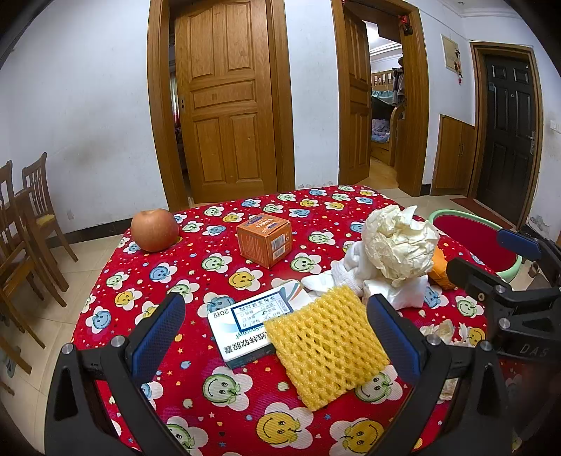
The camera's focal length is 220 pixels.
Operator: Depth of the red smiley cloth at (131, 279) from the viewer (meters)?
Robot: 0.232 m
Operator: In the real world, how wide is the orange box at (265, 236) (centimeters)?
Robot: 6.9 cm
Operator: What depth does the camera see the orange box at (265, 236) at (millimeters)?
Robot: 227 mm
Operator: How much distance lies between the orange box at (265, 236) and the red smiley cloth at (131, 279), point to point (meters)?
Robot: 0.189 m
